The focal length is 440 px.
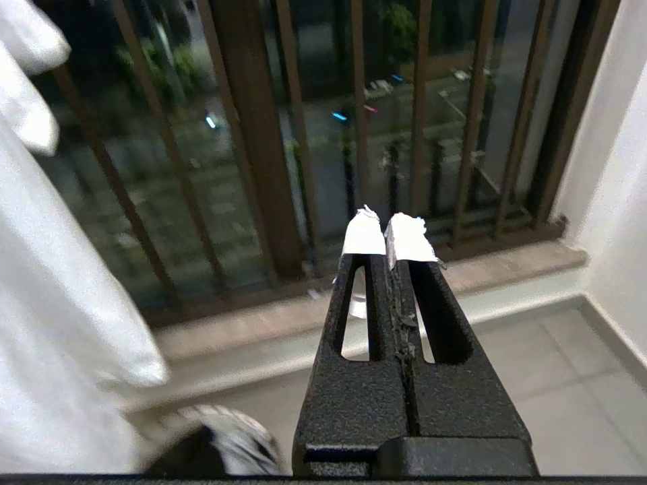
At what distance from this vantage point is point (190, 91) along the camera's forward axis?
2.720ft

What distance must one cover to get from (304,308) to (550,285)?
2.539ft

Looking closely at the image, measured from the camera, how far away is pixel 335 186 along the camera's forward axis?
102.6cm

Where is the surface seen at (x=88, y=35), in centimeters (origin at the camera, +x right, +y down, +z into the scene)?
(-38.3, -34.0, 73.0)

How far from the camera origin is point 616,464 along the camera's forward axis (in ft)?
3.54

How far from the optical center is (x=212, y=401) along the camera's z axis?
1.31 meters

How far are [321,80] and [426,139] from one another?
0.966ft

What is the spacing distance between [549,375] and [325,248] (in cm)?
78.1

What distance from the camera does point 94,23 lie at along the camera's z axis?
0.72 metres

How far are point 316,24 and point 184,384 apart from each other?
1.01 meters

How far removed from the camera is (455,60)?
0.88 meters

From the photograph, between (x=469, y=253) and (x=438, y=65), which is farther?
(x=469, y=253)

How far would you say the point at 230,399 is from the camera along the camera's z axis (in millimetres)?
1325

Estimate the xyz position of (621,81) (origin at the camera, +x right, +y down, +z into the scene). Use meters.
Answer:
(0.653, -0.352, 0.905)

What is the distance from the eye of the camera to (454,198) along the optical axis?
1144 millimetres

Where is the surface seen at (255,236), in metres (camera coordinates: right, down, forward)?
(-0.169, -0.017, 1.108)

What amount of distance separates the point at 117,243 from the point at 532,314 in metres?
1.23

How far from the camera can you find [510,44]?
0.89m

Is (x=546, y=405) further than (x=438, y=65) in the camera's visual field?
Yes

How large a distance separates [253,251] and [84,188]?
406mm
